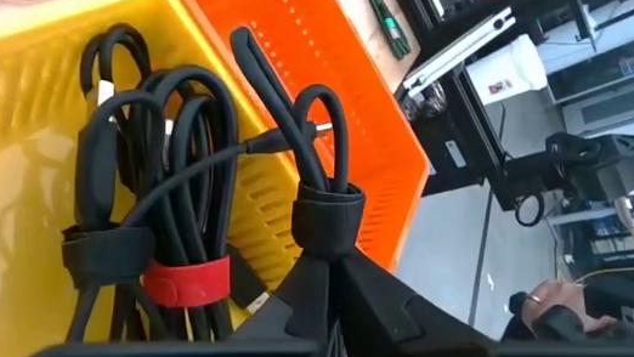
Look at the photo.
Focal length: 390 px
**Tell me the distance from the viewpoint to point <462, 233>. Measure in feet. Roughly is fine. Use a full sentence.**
The distance from the camera to point <462, 233> is 9 feet.

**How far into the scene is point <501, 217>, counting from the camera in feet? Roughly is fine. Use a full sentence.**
Point <501, 217> appears at a camera distance of 11 feet.

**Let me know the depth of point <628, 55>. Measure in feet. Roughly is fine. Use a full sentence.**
Point <628, 55> has a depth from the camera of 13 feet.

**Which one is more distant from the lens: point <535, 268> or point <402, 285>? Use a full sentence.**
Looking at point <535, 268> and point <402, 285>, the one further back is point <535, 268>.

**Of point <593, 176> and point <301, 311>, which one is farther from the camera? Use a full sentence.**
Of point <301, 311> and point <593, 176>, the camera is farther from point <593, 176>.

